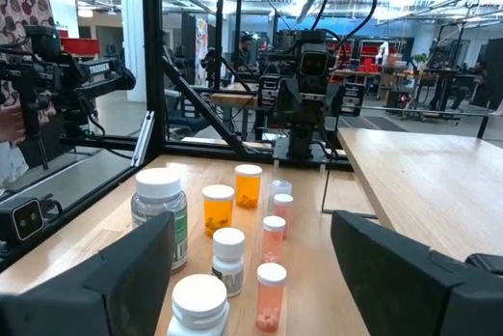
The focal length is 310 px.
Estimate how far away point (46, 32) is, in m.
0.695
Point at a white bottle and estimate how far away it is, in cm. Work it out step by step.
Location: (198, 324)
Opposite edges: (172, 310), (228, 310)
Apparent span = 228 − 172 = 56 px
True span ≈ 4.0 cm
Depth = focal length × true span / apparent span = 310 × 4.0 / 56 = 22.1 cm
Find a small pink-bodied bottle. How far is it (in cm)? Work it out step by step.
Location: (271, 270)
Opposite edges: (258, 297), (281, 297)
Apparent span = 281 − 258 = 23 px
True span ≈ 2.1 cm
Depth = focal length × true span / apparent span = 310 × 2.1 / 23 = 28.3 cm
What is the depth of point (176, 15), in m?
3.341
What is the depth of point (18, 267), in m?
0.364
